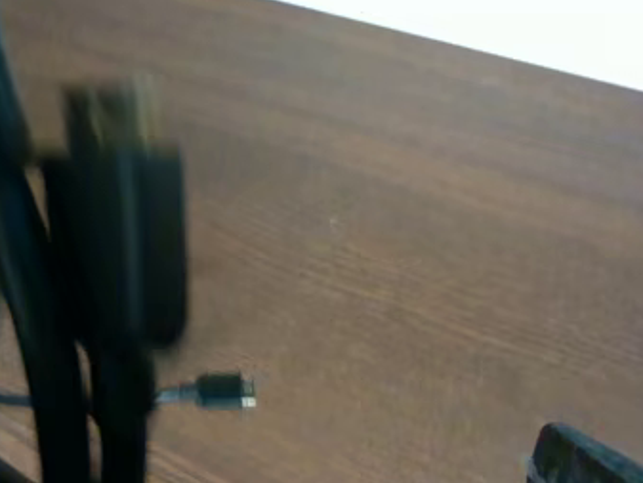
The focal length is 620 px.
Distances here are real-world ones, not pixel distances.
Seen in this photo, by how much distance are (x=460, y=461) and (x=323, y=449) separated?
81mm

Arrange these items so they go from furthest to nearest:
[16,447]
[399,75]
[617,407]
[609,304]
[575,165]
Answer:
1. [399,75]
2. [575,165]
3. [609,304]
4. [617,407]
5. [16,447]

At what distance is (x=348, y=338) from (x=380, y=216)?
0.311ft

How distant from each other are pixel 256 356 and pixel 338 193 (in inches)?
5.34

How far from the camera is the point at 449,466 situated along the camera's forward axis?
1.246 ft

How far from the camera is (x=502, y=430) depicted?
392mm

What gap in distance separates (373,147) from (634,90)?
0.691 ft

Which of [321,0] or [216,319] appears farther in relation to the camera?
[321,0]

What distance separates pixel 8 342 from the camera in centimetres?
39.6

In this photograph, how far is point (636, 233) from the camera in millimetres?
458

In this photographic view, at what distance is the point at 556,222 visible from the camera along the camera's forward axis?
1.506 ft

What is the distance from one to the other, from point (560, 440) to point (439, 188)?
382 millimetres

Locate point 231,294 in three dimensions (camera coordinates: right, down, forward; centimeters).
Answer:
(-6.2, 3.6, 42.1)

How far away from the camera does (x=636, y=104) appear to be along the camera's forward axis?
51.0 centimetres

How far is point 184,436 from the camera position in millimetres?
377

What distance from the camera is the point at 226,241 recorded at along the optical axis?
0.439 meters

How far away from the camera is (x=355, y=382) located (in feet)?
1.310

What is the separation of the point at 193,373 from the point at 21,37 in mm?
350

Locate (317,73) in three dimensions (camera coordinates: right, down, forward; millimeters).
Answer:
(-5, -138, 512)

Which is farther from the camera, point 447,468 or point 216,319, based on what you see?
point 216,319

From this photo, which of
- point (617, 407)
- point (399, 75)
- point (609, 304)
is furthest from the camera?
point (399, 75)

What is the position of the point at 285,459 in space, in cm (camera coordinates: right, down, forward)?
(-2.3, 13.1, 37.5)

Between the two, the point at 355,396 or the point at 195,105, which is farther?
the point at 195,105
